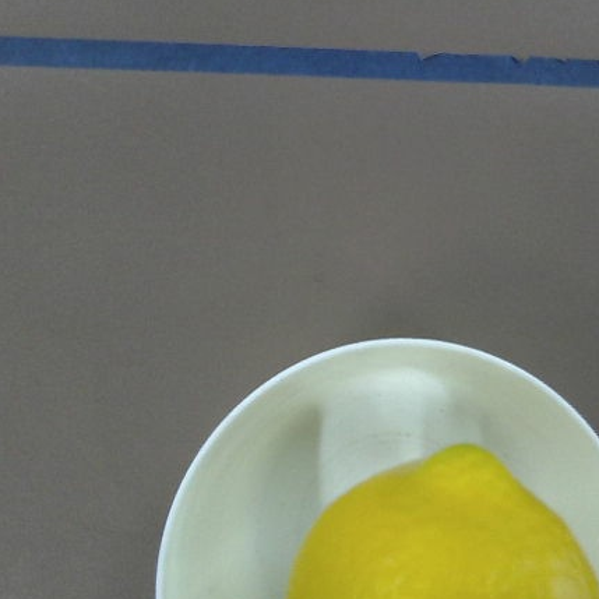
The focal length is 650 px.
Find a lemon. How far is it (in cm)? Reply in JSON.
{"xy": [441, 534], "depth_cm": 14.2}
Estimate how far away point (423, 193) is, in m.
0.210
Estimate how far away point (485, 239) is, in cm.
20.9
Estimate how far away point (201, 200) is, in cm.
20.8
